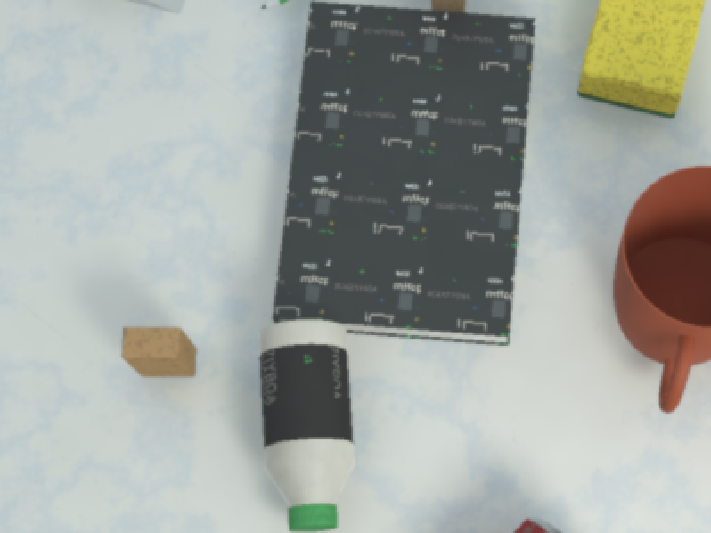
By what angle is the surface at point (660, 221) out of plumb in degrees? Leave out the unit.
4
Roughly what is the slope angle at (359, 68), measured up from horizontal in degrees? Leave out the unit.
0
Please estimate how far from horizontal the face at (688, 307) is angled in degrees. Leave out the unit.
0
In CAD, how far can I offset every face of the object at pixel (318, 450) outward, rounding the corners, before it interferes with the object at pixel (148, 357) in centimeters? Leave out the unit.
4.5
